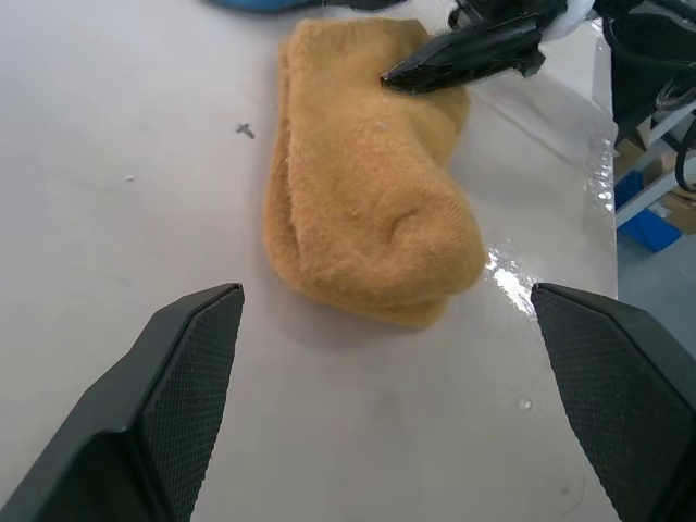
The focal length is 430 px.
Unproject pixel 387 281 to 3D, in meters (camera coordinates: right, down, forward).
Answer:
(0.011, 0.005, 0.124)

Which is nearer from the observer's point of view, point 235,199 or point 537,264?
point 235,199

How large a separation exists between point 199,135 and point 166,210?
0.04m

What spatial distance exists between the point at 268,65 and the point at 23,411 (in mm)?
163

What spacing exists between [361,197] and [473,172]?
9.0 cm

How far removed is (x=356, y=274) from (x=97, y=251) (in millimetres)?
71

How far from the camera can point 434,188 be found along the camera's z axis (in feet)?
0.44

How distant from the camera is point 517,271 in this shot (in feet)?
0.58

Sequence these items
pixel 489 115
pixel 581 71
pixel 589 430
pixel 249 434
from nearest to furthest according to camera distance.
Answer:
pixel 589 430, pixel 249 434, pixel 489 115, pixel 581 71

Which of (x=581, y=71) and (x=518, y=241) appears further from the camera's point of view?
(x=581, y=71)

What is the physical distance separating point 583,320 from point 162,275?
10.3cm

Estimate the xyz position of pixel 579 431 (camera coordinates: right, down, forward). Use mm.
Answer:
(44, 32, 81)

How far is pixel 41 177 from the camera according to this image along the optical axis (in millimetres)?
122

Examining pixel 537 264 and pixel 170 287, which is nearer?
pixel 170 287

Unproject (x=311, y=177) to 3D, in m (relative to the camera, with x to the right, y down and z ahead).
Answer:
(-0.012, -0.028, 0.141)

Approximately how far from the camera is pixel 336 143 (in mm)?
155

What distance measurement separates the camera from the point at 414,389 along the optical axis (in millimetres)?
126

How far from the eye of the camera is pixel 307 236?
0.13 m

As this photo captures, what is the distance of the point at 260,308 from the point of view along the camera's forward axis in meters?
0.12

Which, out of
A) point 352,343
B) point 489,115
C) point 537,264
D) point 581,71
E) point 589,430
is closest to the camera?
point 589,430

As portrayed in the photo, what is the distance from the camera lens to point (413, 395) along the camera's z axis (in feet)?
0.41

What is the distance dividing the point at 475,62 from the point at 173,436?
0.18 metres

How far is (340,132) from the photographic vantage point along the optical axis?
0.518ft
